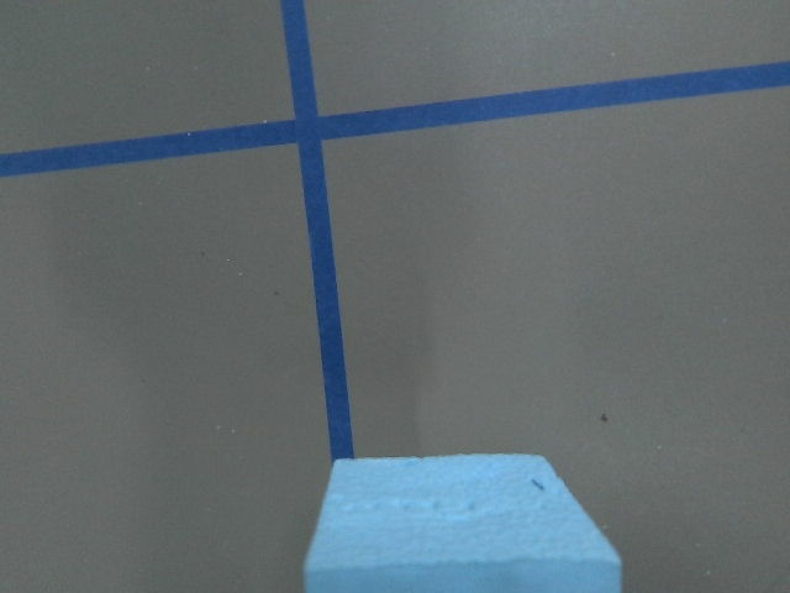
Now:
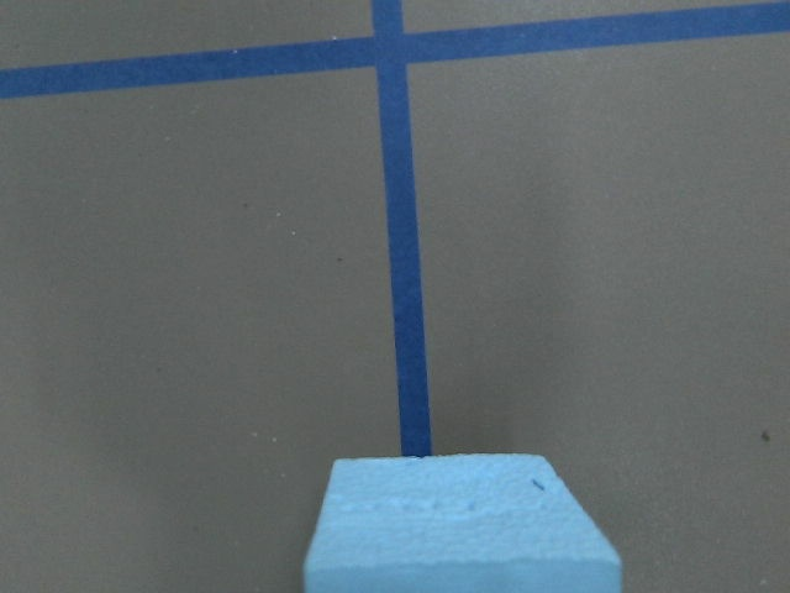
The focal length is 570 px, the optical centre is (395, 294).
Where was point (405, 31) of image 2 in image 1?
[319, 114]
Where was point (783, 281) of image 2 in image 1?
[615, 299]
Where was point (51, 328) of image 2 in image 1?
[59, 352]
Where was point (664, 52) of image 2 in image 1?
[521, 124]
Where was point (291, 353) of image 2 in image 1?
[243, 366]
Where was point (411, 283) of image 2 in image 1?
[332, 310]
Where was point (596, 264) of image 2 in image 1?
[472, 291]
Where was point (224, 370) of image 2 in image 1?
[192, 380]
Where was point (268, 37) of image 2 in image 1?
[214, 122]
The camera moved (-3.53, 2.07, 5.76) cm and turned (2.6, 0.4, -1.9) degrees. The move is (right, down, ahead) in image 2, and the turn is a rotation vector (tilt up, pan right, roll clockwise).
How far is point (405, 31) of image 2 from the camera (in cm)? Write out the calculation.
Same point in image 1: (319, 114)
Lens distortion: small
Corrected for the turn = (319, 114) rotated by (-2.6, -0.4, 1.9) degrees = (321, 139)
Parallax in y = 139 - 31 = 108 px
Pixels from centre = 139 - 294 = -155 px
Depth = (focal length * move down - pixels from centre * move ahead) / parallax = (570 * 2.07 - (-155) * 5.76) / 108 = (1179.9 - (-892.8)) / 108 = 2072.7 / 108 = 19.2 cm
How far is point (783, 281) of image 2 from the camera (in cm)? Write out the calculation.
Same point in image 1: (615, 299)
Lens distortion: small
Corrected for the turn = (615, 299) rotated by (-2.6, -0.4, 1.9) degrees = (610, 332)
Parallax in x = 610 - 783 = -173 px
Pixels from centre = 610 - 395 = 215 px
Depth = (focal length * move right - pixels from centre * move ahead) / parallax = (570 * (-3.53) - 215 * 5.76) / (-173) = (-2012.1 - 1238.4) / (-173) = -3250.5 / (-173) = 18.8 cm
